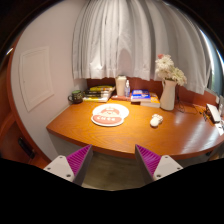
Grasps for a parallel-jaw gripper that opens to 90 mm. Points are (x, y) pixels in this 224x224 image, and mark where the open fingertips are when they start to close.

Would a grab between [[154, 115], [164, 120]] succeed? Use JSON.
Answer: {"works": false, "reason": "misses"}

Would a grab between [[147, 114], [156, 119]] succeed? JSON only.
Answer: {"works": false, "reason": "finger_hits_object"}

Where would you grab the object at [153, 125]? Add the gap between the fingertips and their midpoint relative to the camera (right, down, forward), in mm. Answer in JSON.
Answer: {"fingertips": [[149, 118], [160, 124]], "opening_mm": 72, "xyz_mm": [235, 55, 439]}

